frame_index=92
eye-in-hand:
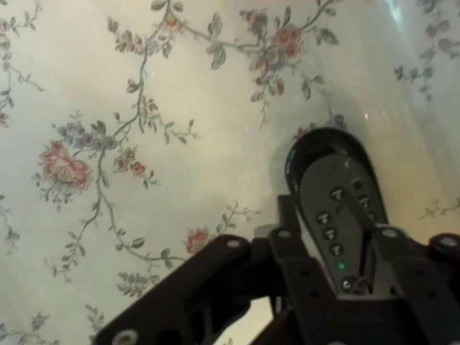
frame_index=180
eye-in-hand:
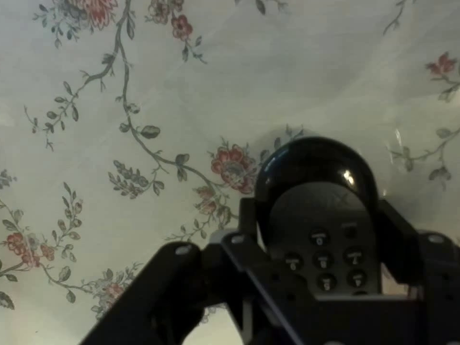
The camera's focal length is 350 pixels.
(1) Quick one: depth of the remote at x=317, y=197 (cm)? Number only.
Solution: 14.0
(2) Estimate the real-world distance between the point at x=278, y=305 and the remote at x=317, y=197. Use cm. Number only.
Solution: 6.5
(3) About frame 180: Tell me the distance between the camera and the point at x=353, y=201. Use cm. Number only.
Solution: 13.8
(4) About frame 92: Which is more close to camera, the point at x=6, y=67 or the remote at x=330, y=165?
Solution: remote at x=330, y=165
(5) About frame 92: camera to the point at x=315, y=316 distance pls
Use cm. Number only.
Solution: 7.8
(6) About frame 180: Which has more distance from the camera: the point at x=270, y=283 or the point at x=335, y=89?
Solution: point at x=335, y=89
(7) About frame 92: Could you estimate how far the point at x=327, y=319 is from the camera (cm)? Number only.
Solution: 7.6
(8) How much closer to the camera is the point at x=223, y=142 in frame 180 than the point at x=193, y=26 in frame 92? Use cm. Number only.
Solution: 6.2
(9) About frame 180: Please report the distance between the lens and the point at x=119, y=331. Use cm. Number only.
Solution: 8.4
